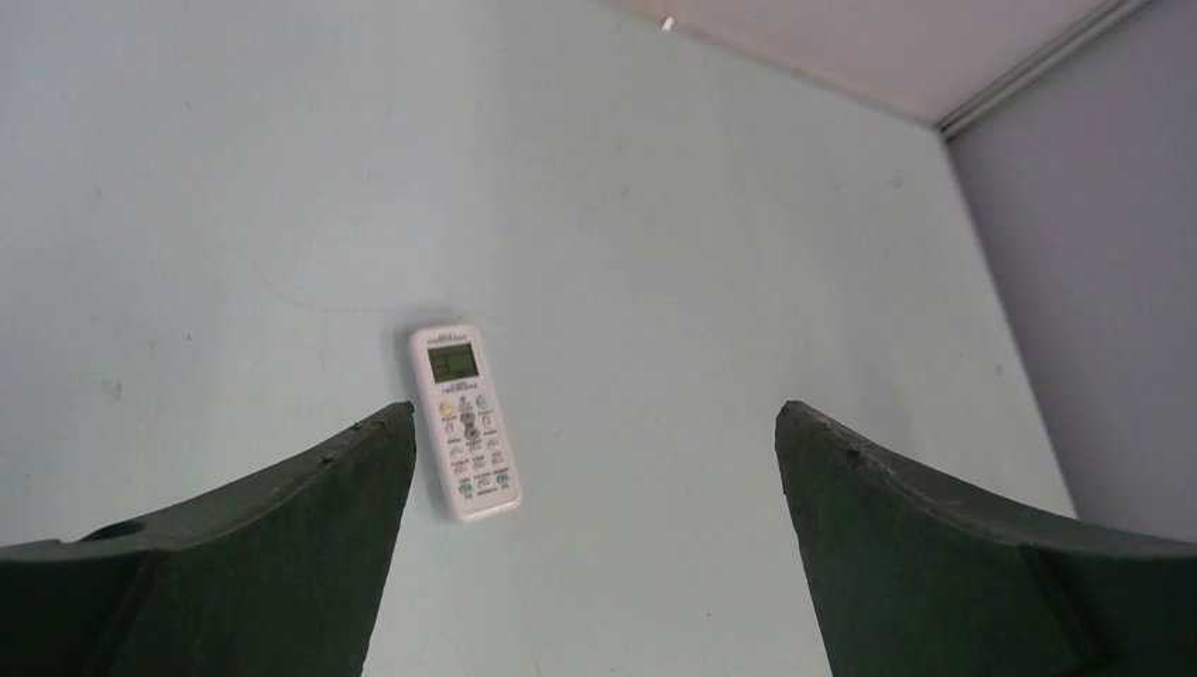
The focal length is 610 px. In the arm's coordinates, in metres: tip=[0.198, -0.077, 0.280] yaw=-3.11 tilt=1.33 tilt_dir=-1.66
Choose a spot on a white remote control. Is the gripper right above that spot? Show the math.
White remote control: at (467, 430)
Spot straight below the gripper: (405, 540)
Error right in the image ≈ 0.031 m
Error up in the image ≈ 0.072 m
Image right, in the arm's axes = (cos(yaw), sin(yaw)) = (cos(-3.11), sin(-3.11)) = (-1.000, -0.032)
Image up, in the arm's axes = (-sin(yaw), cos(yaw)) = (0.032, -1.000)
Move = error right × image right + error up × image up = 0.031 × (-1.000, -0.032) + 0.072 × (0.032, -1.000) = (-0.029, -0.073) m
Target = tip + move = (0.198, -0.077) + (-0.029, -0.073) = (0.169, -0.150) m
Distance to move = √((-0.029)² + (-0.073)²) = 0.079 m
Lined up (within 0.02 m)? 0.079 ≥ 0.02, so no
